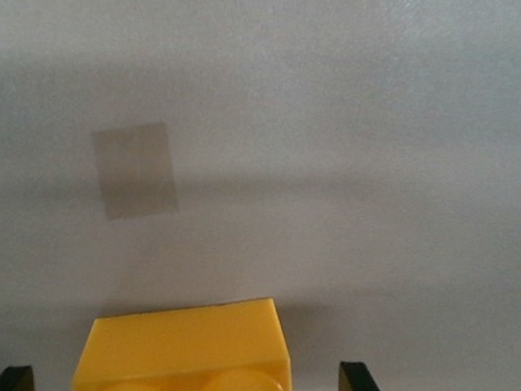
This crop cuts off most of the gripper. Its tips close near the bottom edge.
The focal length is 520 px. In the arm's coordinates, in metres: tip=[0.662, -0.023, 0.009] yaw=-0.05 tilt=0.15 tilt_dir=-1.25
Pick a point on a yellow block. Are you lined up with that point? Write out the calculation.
Yellow block: at (186, 385)
Going straight down, the gripper lands at: (189, 373)
Gap right in the picture ≈ 0.000 m
Gap up in the picture ≈ 0.006 m, ignoring height (the point only appears below the landing spot because of the viewpoint)
Picture right, in the arm's axes = (cos(yaw), sin(yaw)) = (cos(-0.05), sin(-0.05)) = (0.999, -0.050)
Picture up, in the arm's axes = (-sin(yaw), cos(yaw)) = (0.050, 0.999)
Move = gap right × picture right + gap up × picture up = 0.000 × (0.999, -0.050) + 0.006 × (0.050, 0.999) = (0.000, 0.006) m
New position = tip + move = (0.662, -0.023) + (0.000, 0.006) = (0.662, -0.017) m
Length of the move = √(0.000² + 0.006²) = 0.006 m
Lined up (within 0.02 m)? 0.006 < 0.02, so yes
